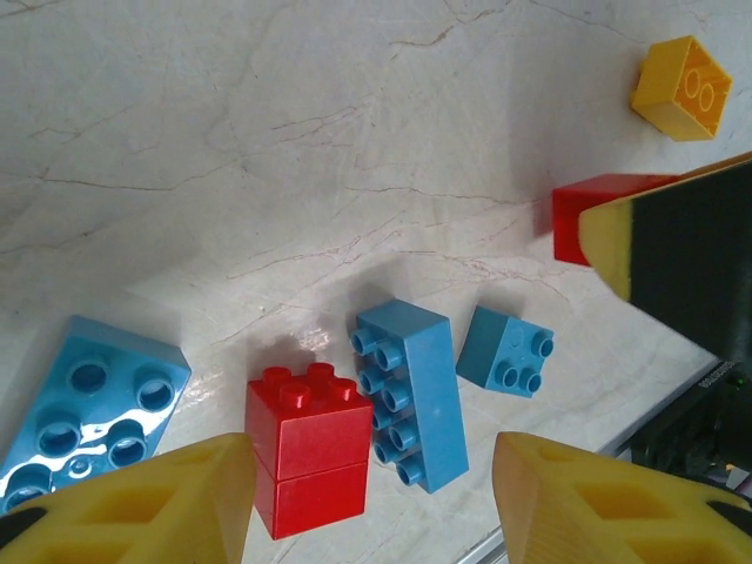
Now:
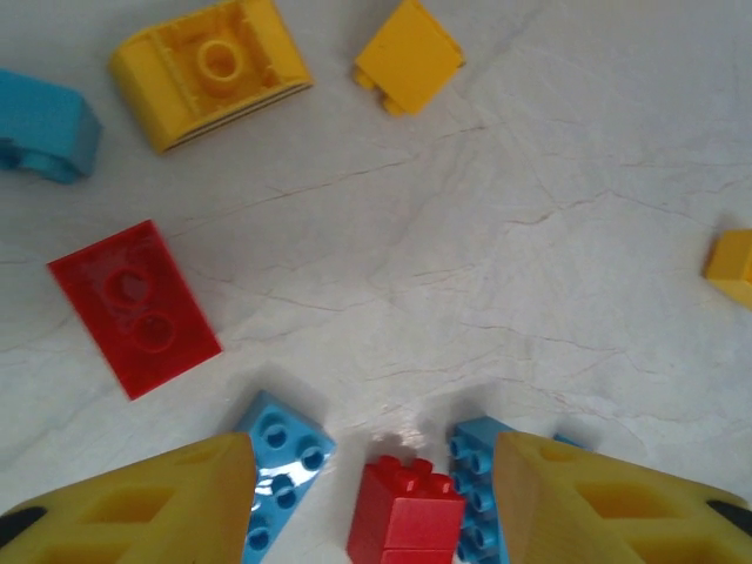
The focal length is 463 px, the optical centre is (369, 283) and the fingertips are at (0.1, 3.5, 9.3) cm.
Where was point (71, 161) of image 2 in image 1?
out of view
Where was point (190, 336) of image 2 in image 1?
out of view
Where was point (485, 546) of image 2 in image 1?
[405, 447]
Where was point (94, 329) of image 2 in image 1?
out of view
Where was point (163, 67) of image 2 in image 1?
out of view
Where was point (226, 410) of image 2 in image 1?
[23, 352]
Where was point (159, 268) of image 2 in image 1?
out of view
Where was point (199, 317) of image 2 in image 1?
out of view
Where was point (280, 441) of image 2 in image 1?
[98, 382]
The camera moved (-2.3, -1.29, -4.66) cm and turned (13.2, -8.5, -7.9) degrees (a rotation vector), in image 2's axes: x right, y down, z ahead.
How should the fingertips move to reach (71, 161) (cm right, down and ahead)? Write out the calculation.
Same point in image 1: out of view, so can't triangulate
Depth: about 13.1 cm
Right of the camera: about -8.6 cm
Down from the camera: about -3.5 cm
From the fingertips = (right, down, depth) - fingertips = (-8.6, -3.5, 13.1) - (0.1, 3.5, 9.3) = (-8.7, -7.0, 3.8) cm
Is that point where the fingertips would close? no
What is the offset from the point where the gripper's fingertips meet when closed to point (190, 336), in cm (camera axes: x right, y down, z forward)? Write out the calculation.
Same point in image 1: out of view, so can't triangulate
Depth: about 14.9 cm
Right of the camera = (x - centre x) * depth / focal length = (190 - 369) * 14.9 / 463 = -5.8 cm
Down from the camera = (y - centre y) * depth / focal length = (336 - 283) * 14.9 / 463 = 1.7 cm
From the fingertips = (right, down, depth) - fingertips = (-5.8, 1.7, 14.9) - (0.1, 3.5, 9.3) = (-5.9, -1.8, 5.6) cm
Is that point where the fingertips would close? no
